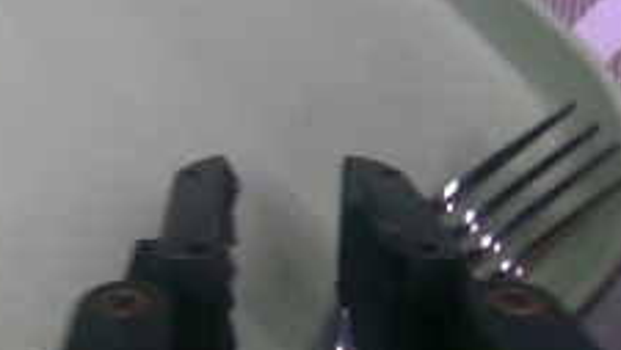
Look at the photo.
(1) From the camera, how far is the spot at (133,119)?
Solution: 5.0 inches
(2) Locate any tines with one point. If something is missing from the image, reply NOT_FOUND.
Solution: (534,186)
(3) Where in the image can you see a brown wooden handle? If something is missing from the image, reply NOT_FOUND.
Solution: NOT_FOUND
